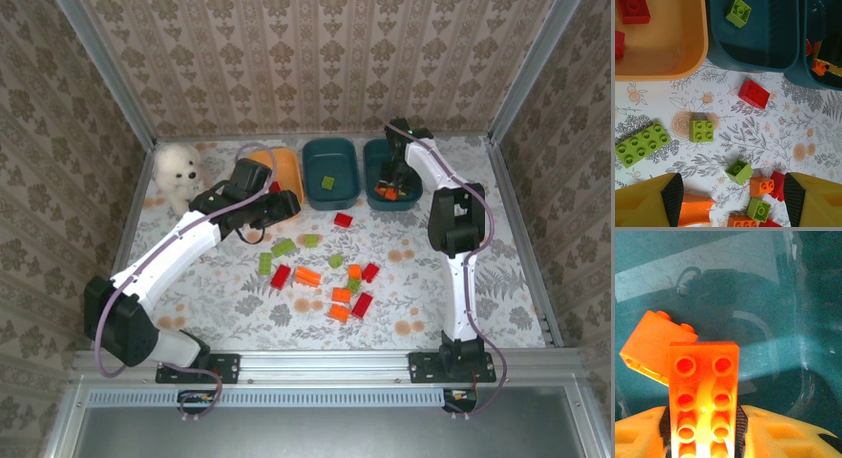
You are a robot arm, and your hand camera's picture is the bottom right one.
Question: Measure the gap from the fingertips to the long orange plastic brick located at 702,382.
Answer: 2 cm, roughly.

